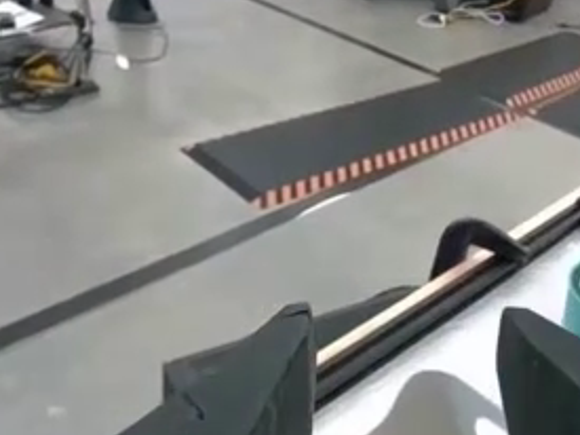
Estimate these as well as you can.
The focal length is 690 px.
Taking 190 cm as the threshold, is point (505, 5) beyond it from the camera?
yes
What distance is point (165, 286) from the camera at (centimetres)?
Somewhere near 195.4 cm.
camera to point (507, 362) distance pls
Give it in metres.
It's roughly 0.099 m from the lens.
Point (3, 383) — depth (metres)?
Somewhere near 1.633 m.
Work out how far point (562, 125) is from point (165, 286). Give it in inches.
It comes to 77.8 in.
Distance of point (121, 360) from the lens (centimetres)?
About 171.4 cm from the camera.
